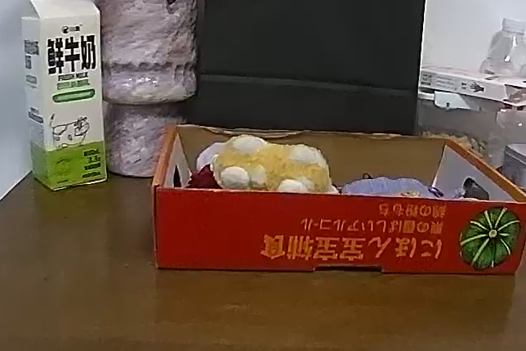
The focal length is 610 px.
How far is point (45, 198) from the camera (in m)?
0.65
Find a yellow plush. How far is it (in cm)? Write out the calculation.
Position in the image: (269, 170)
Endpoints: (211, 161), (329, 166)
Span in pixels = √((329 - 211)² + (166 - 161)²) = 118 px
Real span ≈ 10.2 cm
Distance from the camera = focal length × real span / span in pixels = 610 × 10.2 / 118 = 52.7 cm
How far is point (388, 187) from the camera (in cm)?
61.0
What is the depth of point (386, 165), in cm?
70.3
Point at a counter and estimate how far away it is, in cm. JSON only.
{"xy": [253, 334], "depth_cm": 41.9}
